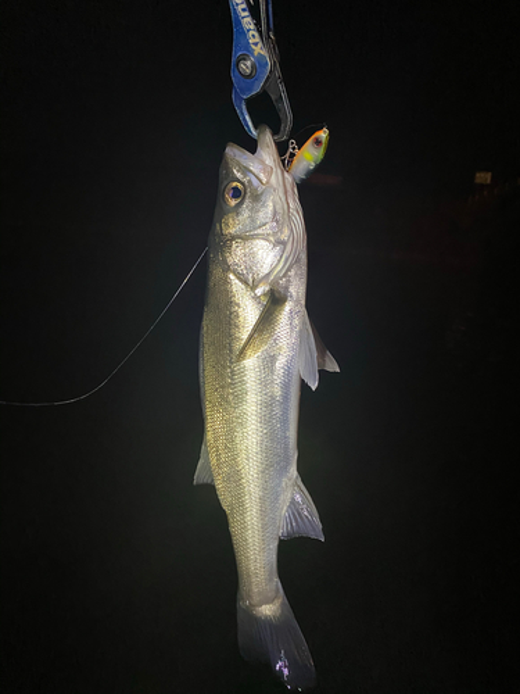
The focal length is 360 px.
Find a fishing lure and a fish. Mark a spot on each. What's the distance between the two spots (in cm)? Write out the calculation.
Fishing lure: at (308, 156), depth ≈ 28.0 cm
Fish: at (261, 392), depth ≈ 28.2 cm
Gap in the image plane ≈ 18.7 cm
Depth gap = 28.2 - 28.0 = 0.2 cm
Total distance = sqrt(gap in the image plane^2 + depth gap^2) = sqrt(18.7^2 + 0.2^2) = 18.7 cm
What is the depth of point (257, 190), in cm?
27.4
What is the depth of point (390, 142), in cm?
42.1
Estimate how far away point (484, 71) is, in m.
0.412
